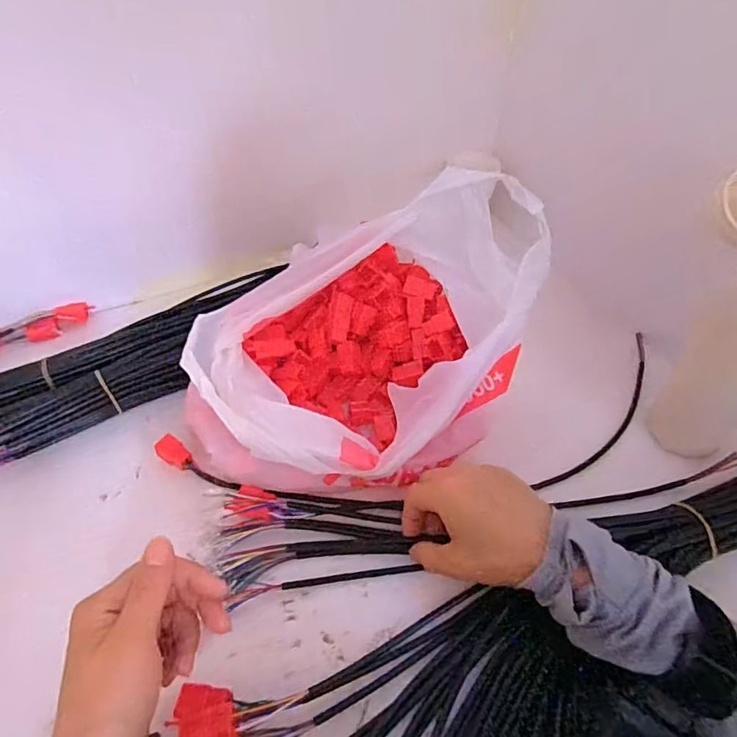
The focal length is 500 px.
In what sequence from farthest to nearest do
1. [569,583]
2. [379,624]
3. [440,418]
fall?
[440,418] → [379,624] → [569,583]

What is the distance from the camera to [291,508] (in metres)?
0.402

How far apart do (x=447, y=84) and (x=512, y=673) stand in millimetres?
586

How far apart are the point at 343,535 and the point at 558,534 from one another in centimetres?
16.9

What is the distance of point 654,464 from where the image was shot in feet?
1.449

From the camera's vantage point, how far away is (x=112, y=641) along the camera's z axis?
24.6 centimetres

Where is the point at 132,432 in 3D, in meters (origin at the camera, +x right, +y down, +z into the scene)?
(-0.224, 0.061, 0.473)

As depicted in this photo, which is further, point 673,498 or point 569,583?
point 673,498

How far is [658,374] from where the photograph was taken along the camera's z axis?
0.494 m

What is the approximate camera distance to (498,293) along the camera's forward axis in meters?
0.450

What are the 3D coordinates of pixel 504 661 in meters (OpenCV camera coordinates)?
(0.088, 0.188, 0.321)

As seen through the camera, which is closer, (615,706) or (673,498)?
(615,706)

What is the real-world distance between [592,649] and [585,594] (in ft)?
0.133

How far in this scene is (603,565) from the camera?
11.49 inches

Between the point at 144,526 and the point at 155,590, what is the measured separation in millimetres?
170

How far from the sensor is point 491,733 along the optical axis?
11.87 inches

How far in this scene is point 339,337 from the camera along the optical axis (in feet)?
1.588

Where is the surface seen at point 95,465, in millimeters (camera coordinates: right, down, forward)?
(-245, 87, 449)

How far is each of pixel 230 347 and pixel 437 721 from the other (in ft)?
0.991

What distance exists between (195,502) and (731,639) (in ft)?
1.263

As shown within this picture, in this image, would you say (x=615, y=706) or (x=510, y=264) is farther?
(x=510, y=264)

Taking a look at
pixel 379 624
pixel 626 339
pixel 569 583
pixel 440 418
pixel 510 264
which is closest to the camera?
pixel 569 583

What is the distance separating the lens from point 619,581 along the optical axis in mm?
289
